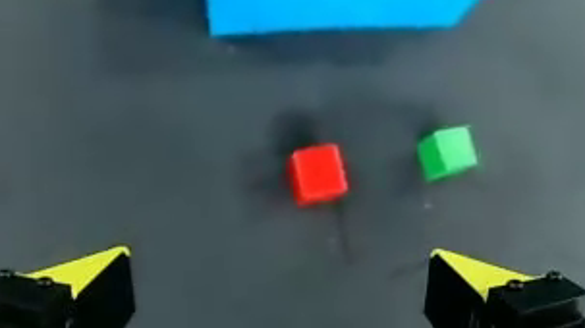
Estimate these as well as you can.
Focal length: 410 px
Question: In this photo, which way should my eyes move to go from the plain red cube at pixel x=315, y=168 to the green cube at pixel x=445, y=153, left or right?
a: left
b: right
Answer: b

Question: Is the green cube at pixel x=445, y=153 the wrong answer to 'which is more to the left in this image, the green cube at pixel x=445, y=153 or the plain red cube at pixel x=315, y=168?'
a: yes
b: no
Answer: a

